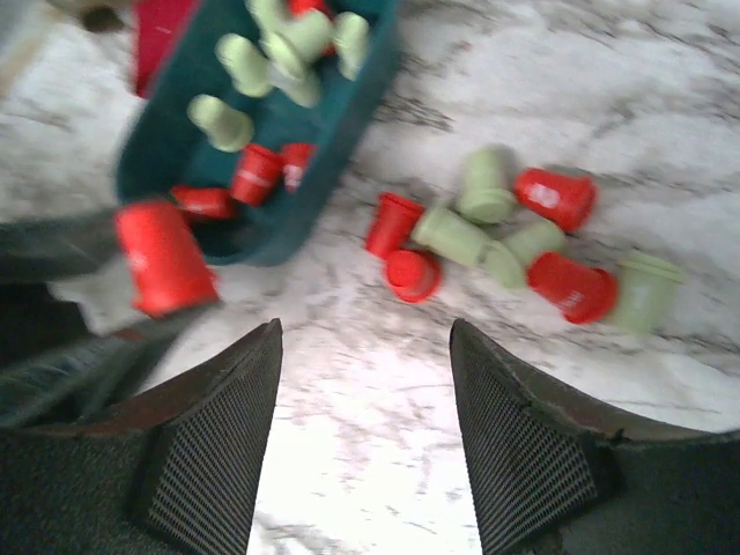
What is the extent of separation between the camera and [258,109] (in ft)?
1.270

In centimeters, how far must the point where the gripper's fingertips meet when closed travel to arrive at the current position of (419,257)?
14.0

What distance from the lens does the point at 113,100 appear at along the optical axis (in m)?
0.450

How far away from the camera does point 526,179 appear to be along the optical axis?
28.5cm

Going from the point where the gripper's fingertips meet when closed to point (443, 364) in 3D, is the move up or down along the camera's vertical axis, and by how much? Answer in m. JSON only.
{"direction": "down", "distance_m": 0.039}

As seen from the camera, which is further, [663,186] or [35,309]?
[663,186]

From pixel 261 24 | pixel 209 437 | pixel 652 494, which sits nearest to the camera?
pixel 652 494

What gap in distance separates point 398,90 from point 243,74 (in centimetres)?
12.6

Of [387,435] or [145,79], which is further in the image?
[145,79]

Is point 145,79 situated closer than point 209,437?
No

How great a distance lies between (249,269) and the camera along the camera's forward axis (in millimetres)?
365

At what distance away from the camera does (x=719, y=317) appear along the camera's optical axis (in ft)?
0.856

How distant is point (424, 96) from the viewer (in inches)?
13.61

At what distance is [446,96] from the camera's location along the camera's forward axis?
1.115ft

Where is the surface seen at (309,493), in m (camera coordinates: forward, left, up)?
(0.316, 0.044, -0.149)

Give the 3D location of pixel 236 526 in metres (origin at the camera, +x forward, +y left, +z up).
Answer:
(0.099, 0.030, -0.054)

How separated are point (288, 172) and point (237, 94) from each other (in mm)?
118

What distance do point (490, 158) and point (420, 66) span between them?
111 mm

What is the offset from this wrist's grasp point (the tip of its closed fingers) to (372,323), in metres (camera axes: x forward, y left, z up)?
(0.176, -0.006, -0.013)

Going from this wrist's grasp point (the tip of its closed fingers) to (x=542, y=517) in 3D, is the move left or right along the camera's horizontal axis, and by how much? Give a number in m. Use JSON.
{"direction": "right", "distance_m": 0.032}

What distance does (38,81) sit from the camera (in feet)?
1.605

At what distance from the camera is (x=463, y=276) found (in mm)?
311

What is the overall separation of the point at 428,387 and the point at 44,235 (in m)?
0.228

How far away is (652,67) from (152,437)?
35.9 centimetres

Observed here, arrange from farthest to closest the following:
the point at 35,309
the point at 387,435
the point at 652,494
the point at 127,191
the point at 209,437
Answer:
the point at 127,191, the point at 387,435, the point at 35,309, the point at 209,437, the point at 652,494

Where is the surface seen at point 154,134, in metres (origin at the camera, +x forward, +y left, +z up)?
(0.358, 0.173, 0.115)

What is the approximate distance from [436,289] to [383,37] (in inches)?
6.62
